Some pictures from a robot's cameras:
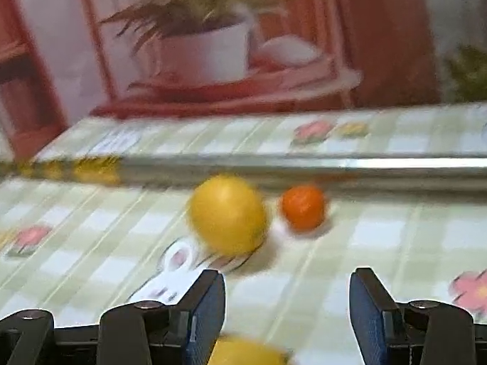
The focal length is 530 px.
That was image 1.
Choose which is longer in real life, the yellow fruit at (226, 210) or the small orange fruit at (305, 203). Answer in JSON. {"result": "yellow fruit"}
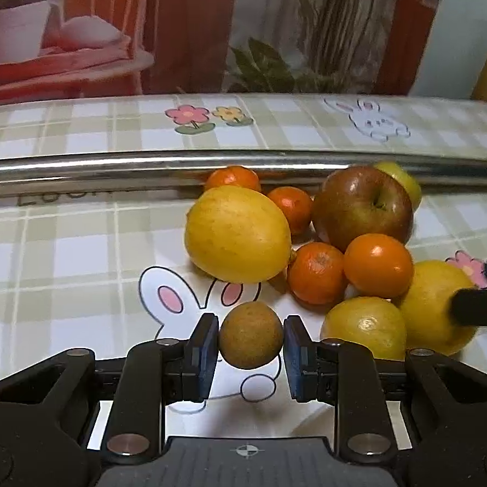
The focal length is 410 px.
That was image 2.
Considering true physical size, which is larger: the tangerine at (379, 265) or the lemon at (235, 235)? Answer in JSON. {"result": "lemon"}
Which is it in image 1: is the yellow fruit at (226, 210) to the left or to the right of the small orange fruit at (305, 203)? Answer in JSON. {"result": "left"}
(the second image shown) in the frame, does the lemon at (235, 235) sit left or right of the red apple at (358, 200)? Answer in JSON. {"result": "left"}
